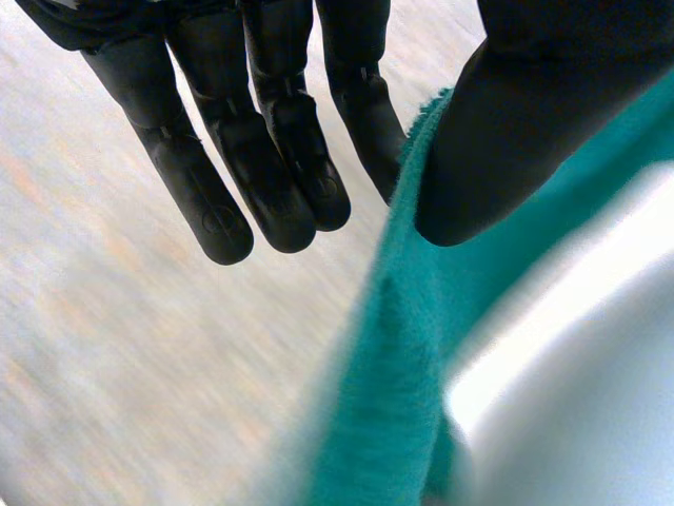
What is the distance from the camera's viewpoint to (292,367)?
576mm

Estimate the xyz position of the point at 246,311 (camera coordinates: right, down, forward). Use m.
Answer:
(-0.126, 0.076, 0.573)

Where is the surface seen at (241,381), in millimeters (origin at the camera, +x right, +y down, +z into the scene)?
(-131, 170, 563)

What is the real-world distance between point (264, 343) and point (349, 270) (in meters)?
0.16

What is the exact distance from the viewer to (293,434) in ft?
1.86

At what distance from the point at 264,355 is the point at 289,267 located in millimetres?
127

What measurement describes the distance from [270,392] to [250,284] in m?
0.15

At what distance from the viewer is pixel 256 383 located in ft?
1.85

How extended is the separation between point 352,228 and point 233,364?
0.26m

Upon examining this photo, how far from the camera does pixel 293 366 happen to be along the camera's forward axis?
0.58m

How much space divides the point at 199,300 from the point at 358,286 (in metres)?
0.22

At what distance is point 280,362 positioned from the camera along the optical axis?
574 mm

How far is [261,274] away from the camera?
0.58m

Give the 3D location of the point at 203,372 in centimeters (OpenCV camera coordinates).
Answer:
(-18.1, 15.7, 55.6)

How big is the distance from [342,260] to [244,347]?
18.3cm

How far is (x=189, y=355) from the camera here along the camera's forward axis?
0.56m

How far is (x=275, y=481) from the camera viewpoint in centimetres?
55.5

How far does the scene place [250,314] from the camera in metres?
0.57
